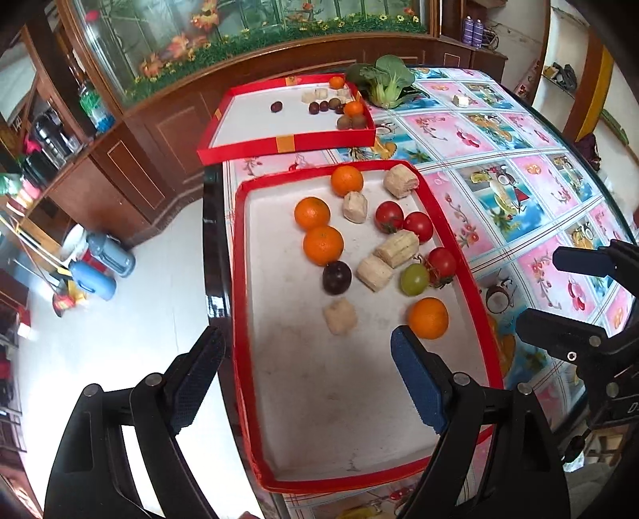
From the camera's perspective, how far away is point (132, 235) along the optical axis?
1248 mm

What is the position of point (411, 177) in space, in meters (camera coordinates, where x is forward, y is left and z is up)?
(0.235, -0.112, 0.091)

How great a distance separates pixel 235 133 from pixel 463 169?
0.368 meters

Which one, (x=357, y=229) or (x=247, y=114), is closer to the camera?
(x=357, y=229)

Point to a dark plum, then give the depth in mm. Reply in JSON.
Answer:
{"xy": [336, 276], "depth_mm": 201}

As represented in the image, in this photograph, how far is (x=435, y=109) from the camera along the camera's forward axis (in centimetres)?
36.2

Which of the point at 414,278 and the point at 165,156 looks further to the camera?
the point at 165,156

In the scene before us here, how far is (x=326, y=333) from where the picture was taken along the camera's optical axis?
0.202 metres

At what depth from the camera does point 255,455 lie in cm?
13.5

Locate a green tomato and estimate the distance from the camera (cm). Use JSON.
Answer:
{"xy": [414, 279], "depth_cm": 19.7}

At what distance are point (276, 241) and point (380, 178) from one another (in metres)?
0.146

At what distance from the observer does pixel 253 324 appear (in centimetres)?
21.1

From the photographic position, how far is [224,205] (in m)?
0.291

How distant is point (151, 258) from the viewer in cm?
126.5

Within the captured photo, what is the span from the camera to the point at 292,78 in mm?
423

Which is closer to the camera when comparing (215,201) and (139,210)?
(215,201)

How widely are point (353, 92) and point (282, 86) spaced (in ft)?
0.541

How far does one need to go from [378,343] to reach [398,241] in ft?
0.296

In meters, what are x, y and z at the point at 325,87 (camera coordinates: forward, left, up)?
(0.433, -0.039, 0.377)
